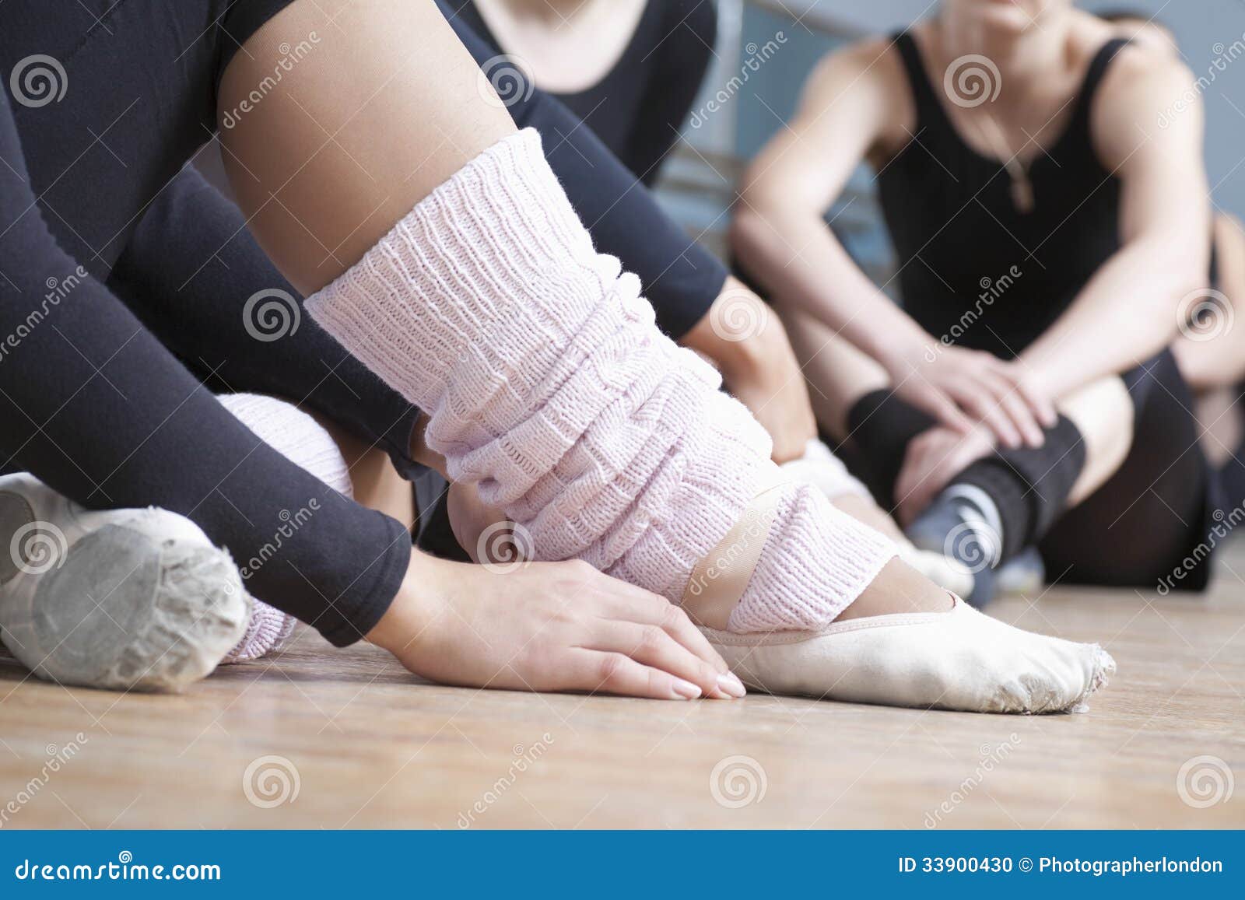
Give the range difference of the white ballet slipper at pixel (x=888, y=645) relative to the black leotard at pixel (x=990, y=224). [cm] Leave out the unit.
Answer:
-117.0
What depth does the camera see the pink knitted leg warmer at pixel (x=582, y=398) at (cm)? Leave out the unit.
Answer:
96.7
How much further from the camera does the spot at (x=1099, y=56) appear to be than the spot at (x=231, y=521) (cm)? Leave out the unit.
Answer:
107.9
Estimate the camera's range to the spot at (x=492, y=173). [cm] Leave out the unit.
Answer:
94.9
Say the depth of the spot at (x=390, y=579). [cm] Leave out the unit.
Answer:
94.9
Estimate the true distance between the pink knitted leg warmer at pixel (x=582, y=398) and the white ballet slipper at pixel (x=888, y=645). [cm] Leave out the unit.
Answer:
19.6
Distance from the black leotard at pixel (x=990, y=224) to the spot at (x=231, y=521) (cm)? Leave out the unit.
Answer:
139.5
